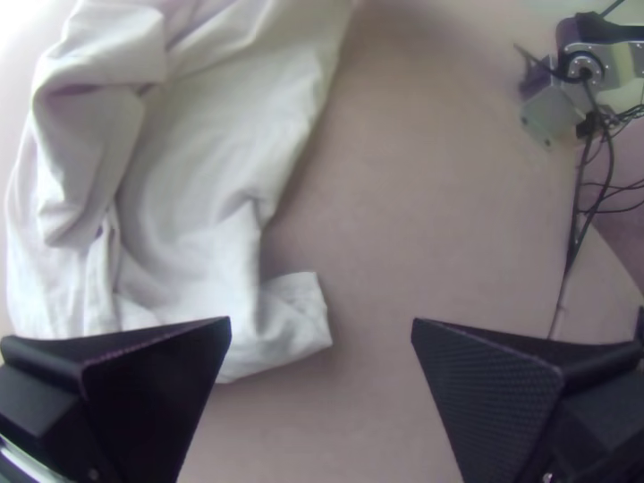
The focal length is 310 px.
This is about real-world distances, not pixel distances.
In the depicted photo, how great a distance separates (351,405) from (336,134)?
197mm

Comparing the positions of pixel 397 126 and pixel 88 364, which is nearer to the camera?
pixel 88 364

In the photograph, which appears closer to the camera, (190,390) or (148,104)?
(190,390)

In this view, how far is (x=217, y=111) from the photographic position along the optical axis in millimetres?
206

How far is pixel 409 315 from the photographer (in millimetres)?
211

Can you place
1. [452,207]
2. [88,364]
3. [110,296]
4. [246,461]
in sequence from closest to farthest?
1. [88,364]
2. [110,296]
3. [246,461]
4. [452,207]

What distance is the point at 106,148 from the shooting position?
6.10 inches

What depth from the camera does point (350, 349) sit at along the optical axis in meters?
0.201

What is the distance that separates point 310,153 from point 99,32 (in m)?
0.180

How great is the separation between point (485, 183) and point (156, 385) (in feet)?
0.875

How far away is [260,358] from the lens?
15.8 cm

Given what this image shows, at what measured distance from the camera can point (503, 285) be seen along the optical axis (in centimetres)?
22.8

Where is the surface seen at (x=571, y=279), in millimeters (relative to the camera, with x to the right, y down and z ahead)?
(266, 39, 247)

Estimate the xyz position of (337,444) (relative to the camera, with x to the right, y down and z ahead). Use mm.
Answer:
(12, 147, 190)

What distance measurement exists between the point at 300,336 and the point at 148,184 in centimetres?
14.8

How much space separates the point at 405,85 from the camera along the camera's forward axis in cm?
23.7

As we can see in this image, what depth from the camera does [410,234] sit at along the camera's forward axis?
21.8 cm
